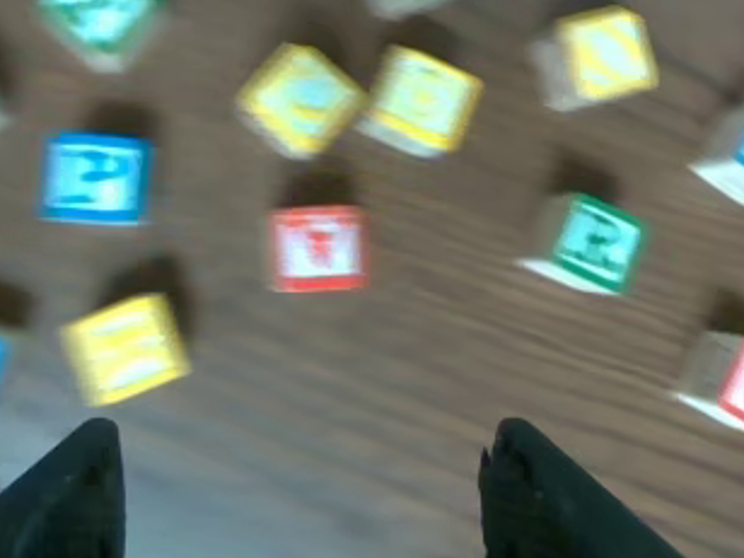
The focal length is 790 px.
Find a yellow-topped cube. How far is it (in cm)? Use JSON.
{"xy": [124, 341], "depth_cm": 27.1}
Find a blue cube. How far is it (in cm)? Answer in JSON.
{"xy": [95, 163], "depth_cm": 27.4}
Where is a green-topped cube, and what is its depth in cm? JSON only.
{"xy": [102, 6], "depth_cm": 27.9}
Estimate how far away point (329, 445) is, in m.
0.30
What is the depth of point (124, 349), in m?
0.27
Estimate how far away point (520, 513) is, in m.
0.08
